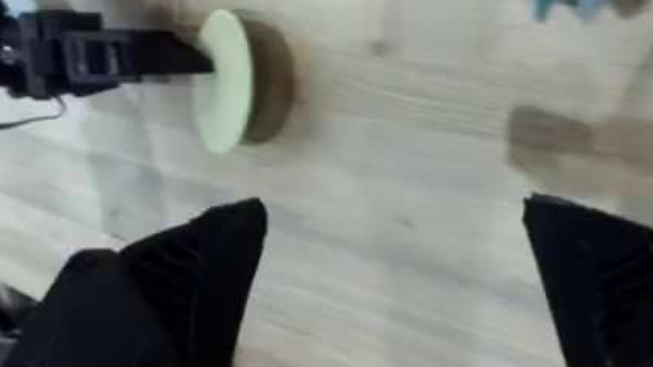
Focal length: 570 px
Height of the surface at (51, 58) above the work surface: 10.9 centimetres
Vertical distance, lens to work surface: 36.4 centimetres
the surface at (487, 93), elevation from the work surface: 0.0 centimetres
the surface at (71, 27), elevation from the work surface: 8.9 centimetres
